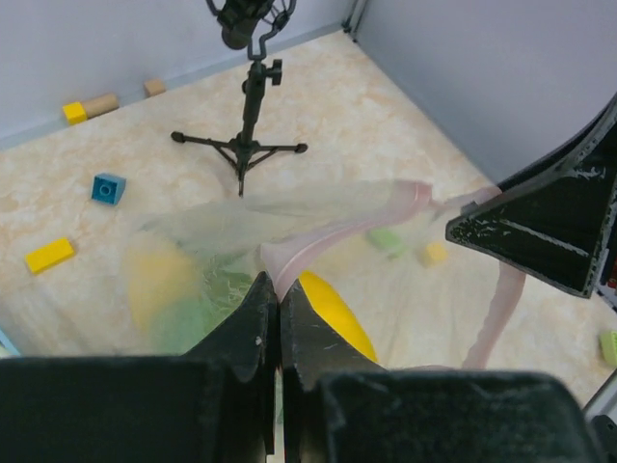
Q1. What's the difference between how far the spot at 442,169 is and how far the spot at 580,61 is from the camera? (in inches)
A1. 4.1

Q2. What's the difference between how far the spot at 451,123 is and how far the spot at 504,348 is from the camera? (in inches)
A2. 8.6

Q3. Estimate depth: the spot at 554,55. (in inches)
A3. 24.0

Q4. Looking at this photo, what's the depth of the spot at 522,24? (in inches)
A4. 24.5

Q5. Measure how far the spot at 554,55 and the spot at 580,61 are from each other. (in inches)
A5. 1.4

Q6. What's the distance from my viewpoint to the spot at 495,79? (in inches)
A6. 27.2

